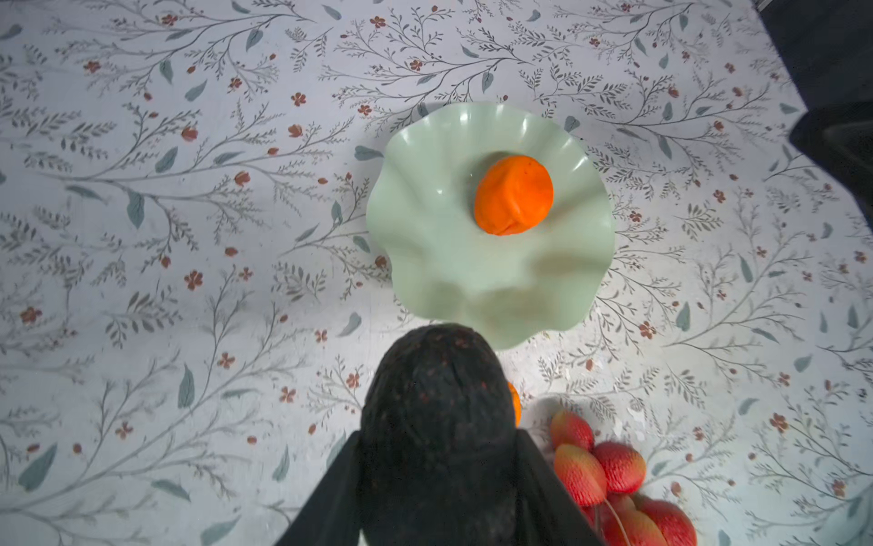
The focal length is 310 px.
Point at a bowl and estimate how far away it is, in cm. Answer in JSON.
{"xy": [425, 246], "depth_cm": 31.4}
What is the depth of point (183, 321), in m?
0.278
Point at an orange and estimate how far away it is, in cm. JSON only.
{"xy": [513, 194], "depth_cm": 27.8}
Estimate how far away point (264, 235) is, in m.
0.306
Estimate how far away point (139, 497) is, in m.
0.244
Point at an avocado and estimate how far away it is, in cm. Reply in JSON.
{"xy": [437, 426], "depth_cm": 7.5}
